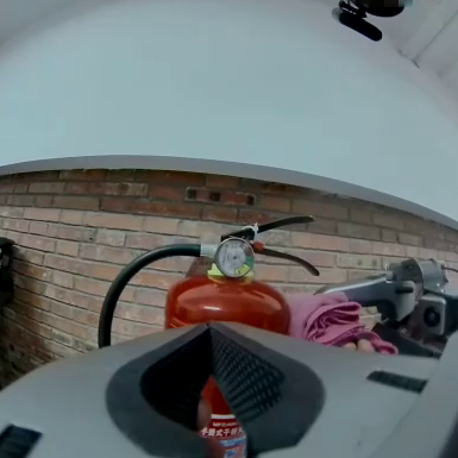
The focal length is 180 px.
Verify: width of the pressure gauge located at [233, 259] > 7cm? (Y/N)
N.
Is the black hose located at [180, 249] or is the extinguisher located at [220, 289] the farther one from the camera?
The black hose.
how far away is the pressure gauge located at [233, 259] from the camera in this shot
16.3cm.
